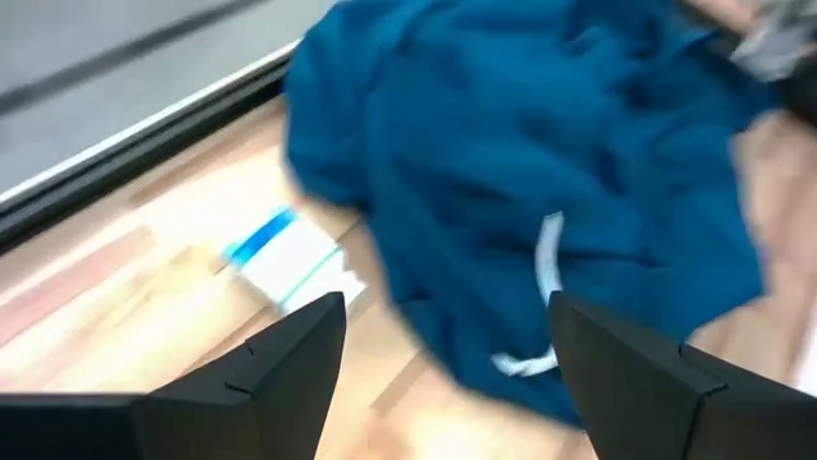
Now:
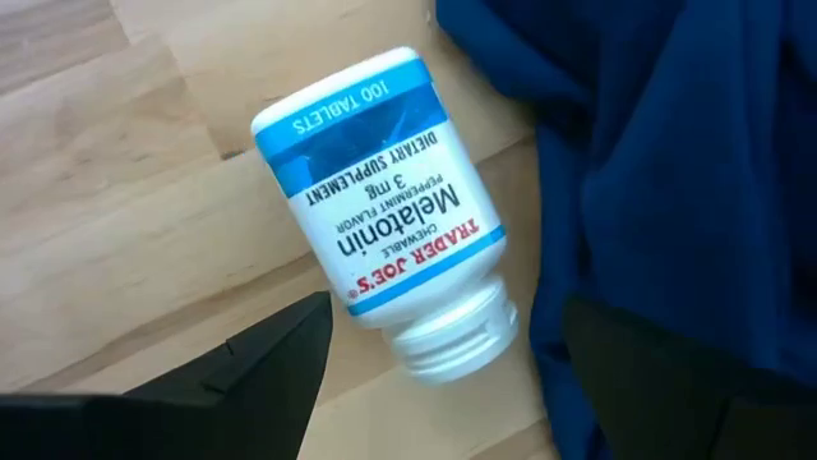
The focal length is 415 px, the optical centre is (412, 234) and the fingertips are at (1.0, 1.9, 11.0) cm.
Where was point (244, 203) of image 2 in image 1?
[229, 291]
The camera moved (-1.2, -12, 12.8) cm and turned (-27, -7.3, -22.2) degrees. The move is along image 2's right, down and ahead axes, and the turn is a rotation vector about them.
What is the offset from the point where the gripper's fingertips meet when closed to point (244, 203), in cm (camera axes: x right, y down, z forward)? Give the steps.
Match in image 1: (229, 291)
Lens distortion: small
With the camera's turn undone = (229, 291) rotated by (27, 7.3, 22.2) degrees = (307, 28)
Parallax in y = 28 - 203 = -175 px
Pixels from centre = 28 - 234 = -206 px
Depth = (focal length · move down - pixels from centre · move ahead) / parallax = (415 · (-12) - (-206) · 12.8) / (-175) = (-4980 - (-2636.8)) / (-175) = -2343.2 / (-175) = 13.4 cm
Right of the camera = (x - centre x) · depth / focal length = (244 - 412) · 13.4 / 415 = -5.4 cm
Down from the camera = (y - centre y) · depth / focal length = (203 - 234) · 13.4 / 415 = -1.0 cm
From the fingertips = (right, down, depth) - fingertips = (-5.4, -1.0, 13.4) - (1.0, 1.9, 11.0) = (-6.4, -2.9, 2.4) cm
Between the fingers? no
